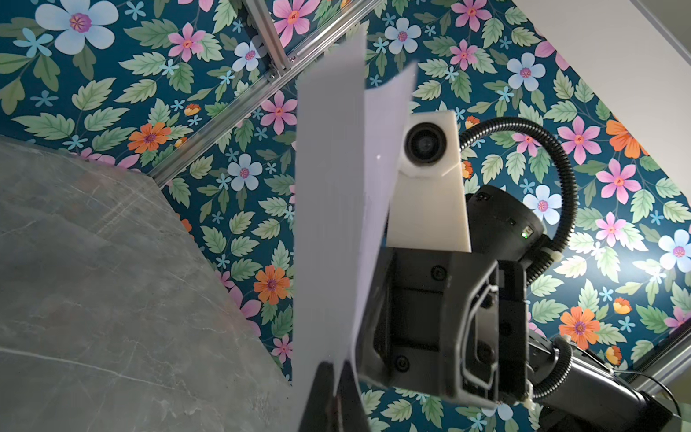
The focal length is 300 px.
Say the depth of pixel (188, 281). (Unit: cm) About 55.4 centimetres from the camera.
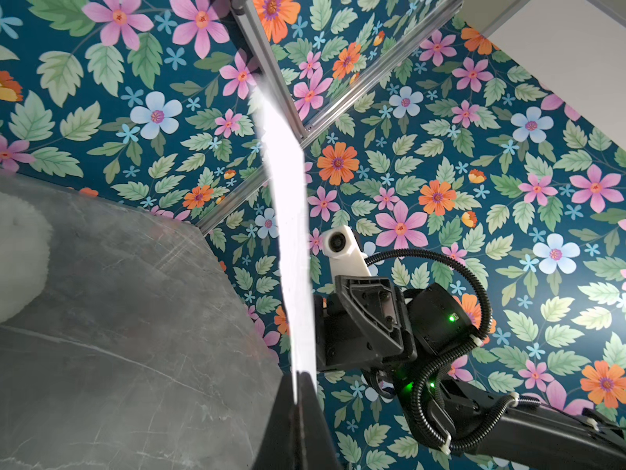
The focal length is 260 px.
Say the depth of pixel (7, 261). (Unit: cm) About 20.9 centimetres from the camera.
